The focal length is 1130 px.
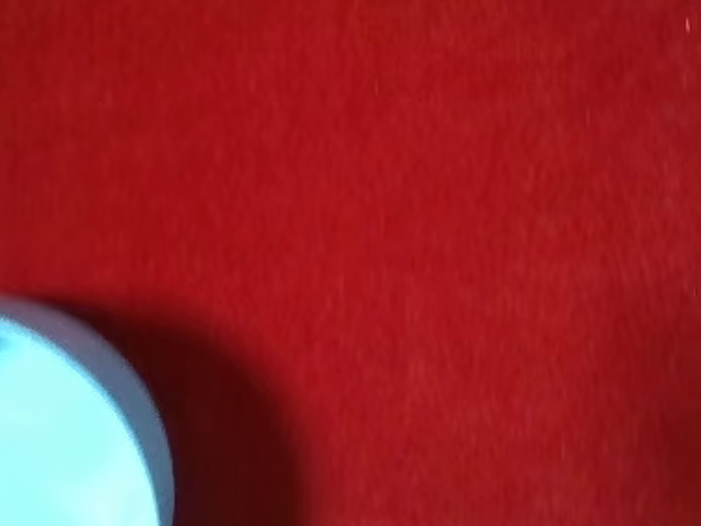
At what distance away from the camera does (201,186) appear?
326 millimetres

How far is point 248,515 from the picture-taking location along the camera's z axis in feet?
1.11

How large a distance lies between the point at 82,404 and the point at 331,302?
3.03 inches

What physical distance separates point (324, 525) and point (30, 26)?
6.60 inches

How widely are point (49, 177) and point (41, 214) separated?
11 mm

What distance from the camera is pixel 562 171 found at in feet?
1.07

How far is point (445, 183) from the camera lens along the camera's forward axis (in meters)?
0.33

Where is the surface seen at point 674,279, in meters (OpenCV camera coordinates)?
(0.093, 0.005, 0.330)

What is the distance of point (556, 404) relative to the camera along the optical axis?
1.096ft

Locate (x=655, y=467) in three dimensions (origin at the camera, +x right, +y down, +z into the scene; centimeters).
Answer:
(8.8, 5.9, 33.6)

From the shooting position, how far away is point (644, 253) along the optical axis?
329mm

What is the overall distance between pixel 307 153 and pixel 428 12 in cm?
5.3

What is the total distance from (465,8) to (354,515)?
151mm

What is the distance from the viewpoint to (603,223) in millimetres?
328

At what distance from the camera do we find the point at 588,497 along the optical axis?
0.34 meters

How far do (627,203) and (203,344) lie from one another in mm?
129

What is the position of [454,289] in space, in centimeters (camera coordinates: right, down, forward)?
(3.0, 0.8, 33.0)

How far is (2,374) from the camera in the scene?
0.33 metres
